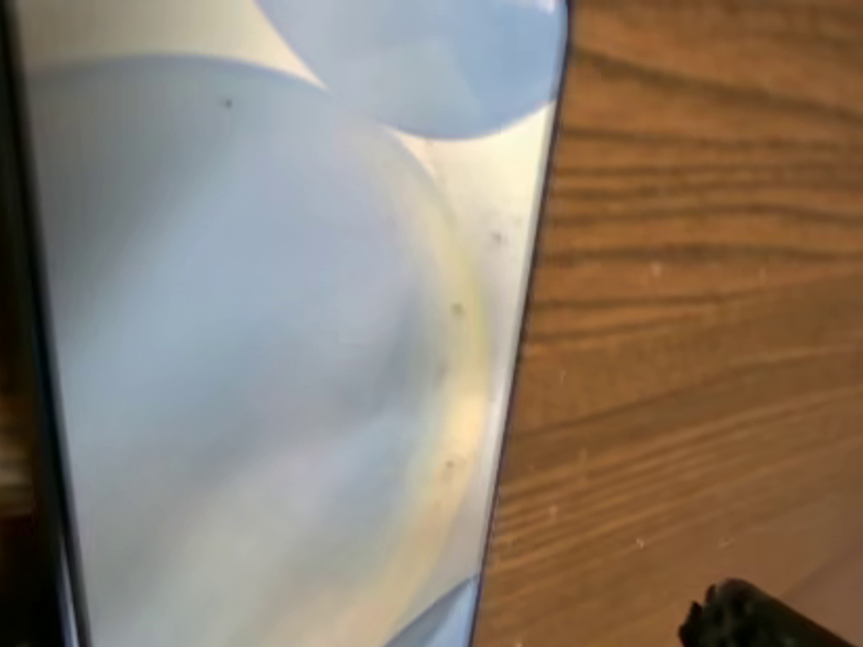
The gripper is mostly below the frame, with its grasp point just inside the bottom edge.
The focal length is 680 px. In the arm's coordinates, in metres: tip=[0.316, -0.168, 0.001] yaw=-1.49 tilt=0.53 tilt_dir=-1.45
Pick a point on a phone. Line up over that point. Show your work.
Phone: pixel (279, 160)
Where the gripper would land: (315, 558)
Error right in the image ≈ -0.002 m
Error up in the image ≈ 0.060 m
Image right, in the arm's axes = (cos(yaw), sin(yaw)) = (cos(-1.49), sin(-1.49)) = (0.081, -0.997)
Image up, in the arm's axes = (-sin(yaw), cos(yaw)) = (0.997, 0.081)
Move = error right × image right + error up × image up = -0.002 × (0.081, -0.997) + 0.060 × (0.997, 0.081) = (0.060, 0.007) m
Target = tip + move = (0.316, -0.168) + (0.060, 0.007) = (0.376, -0.161) m
Length of the move = √(0.060² + 0.007²) = 0.060 m
Lined up to begin with (within 0.02 m)? 0.060 ≥ 0.02, so no
